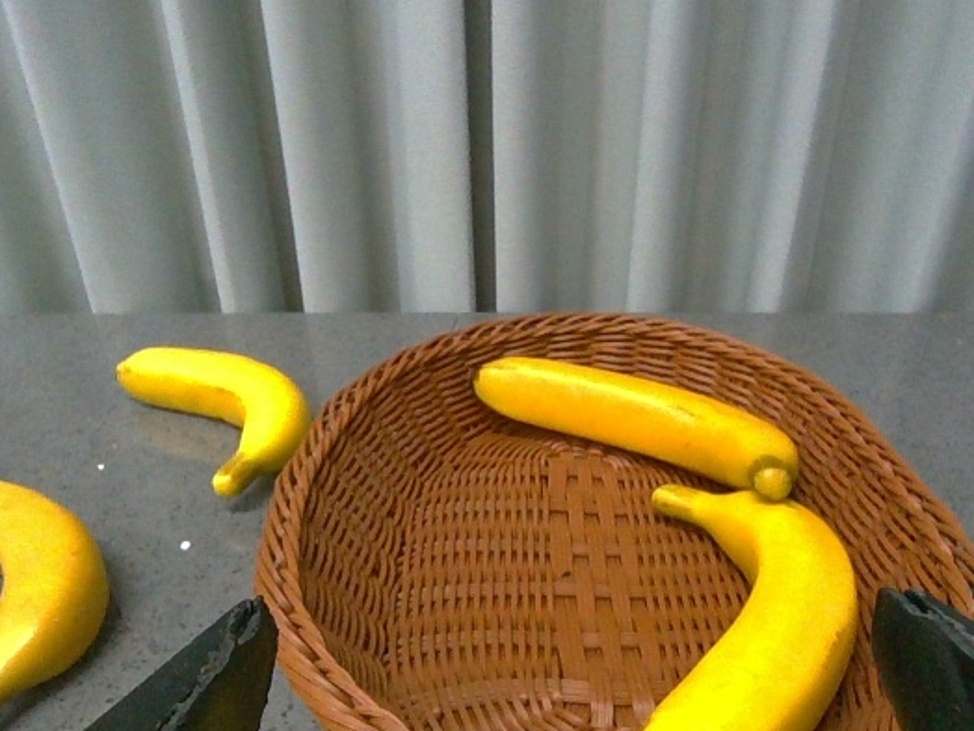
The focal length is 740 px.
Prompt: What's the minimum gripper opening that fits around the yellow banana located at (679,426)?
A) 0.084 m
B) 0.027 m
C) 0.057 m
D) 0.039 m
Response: D

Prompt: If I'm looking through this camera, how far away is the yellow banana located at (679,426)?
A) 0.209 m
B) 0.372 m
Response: B

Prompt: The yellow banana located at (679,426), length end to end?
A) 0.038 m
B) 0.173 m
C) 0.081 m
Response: B

